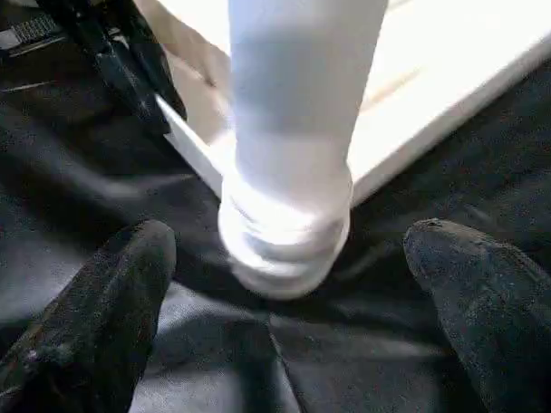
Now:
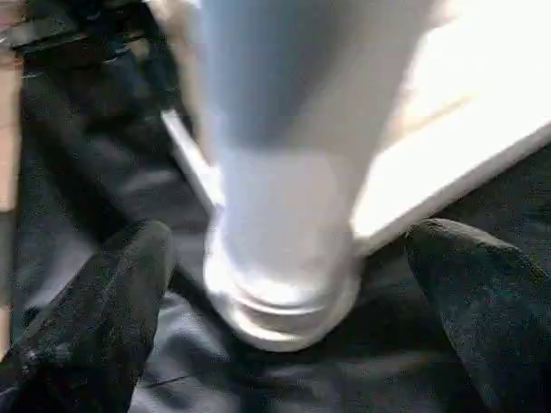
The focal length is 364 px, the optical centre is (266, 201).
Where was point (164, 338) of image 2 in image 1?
hidden
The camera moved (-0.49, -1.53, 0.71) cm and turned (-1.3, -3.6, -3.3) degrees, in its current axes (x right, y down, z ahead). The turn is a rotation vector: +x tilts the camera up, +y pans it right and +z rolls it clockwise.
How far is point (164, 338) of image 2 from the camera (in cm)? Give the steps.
In image 1: hidden, so can't triangulate
Depth by eye ≈ 16.7 cm
